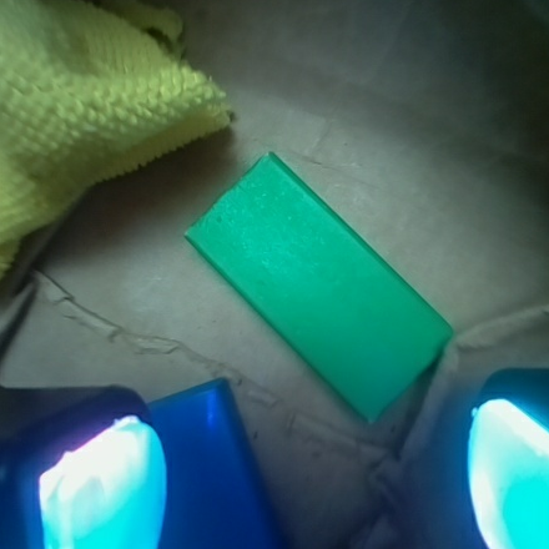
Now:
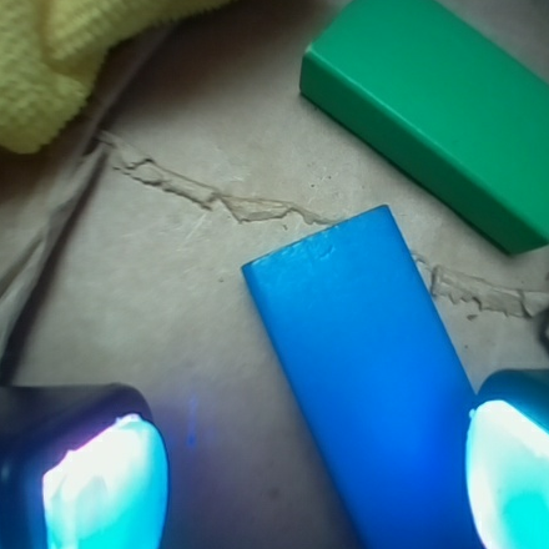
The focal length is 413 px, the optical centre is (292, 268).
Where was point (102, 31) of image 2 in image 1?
[11, 230]
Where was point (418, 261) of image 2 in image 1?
[277, 402]
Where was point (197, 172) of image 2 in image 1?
[106, 309]
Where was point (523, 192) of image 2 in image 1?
[349, 378]
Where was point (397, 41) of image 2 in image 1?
[262, 232]
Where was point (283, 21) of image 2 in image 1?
[194, 175]
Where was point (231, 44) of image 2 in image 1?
[146, 195]
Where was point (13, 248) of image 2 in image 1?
out of view
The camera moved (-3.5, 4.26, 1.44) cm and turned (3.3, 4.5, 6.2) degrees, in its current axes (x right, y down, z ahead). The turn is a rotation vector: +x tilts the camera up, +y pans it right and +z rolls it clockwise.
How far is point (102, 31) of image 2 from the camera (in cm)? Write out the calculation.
Match in image 1: (11, 230)
Lens distortion: too large to triangulate
Depth by eye ≈ 6.5 cm
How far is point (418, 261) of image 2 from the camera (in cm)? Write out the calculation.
Match in image 1: (277, 402)
Lens distortion: small
Corrected for the turn = (277, 402) rotated by (-3.3, -4.5, -6.2) degrees = (260, 432)
Disparity in y = 432 - 261 = 171 px
Pixels from centre = 432 - 268 = 164 px
Depth = (focal length * move down - pixels from centre * move ahead) / disparity = (413 * 4.26 - 164 * 1.44) / 171 = (1759.38 - 236.16) / 171 = 1523.22 / 171 = 8.9 cm
